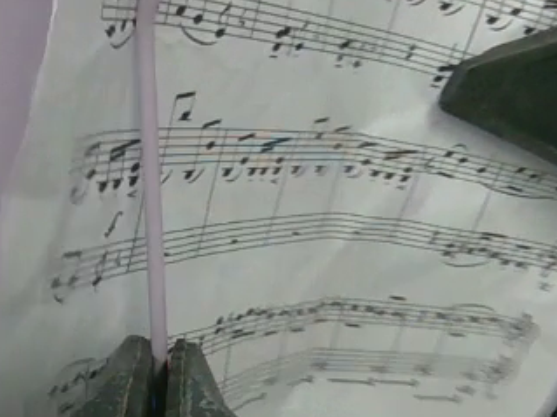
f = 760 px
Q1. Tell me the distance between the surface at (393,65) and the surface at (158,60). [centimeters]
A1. 6.5

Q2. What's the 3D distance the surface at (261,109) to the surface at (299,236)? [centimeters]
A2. 3.7

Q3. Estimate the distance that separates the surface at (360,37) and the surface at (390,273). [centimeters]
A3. 6.6

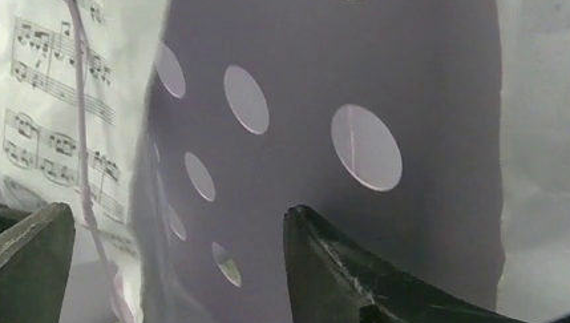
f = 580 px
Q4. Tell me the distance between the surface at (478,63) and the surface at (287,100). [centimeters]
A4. 5.4

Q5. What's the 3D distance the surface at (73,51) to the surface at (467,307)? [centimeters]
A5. 20.3

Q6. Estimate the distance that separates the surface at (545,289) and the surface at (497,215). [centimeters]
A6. 1.4

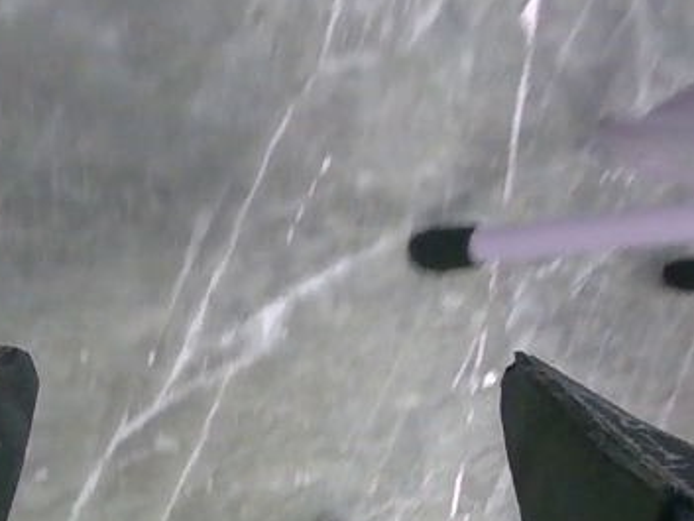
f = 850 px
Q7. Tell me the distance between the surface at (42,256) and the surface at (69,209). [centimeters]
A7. 1.7

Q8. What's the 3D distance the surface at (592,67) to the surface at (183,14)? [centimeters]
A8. 22.2

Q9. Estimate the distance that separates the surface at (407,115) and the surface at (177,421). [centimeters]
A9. 14.9

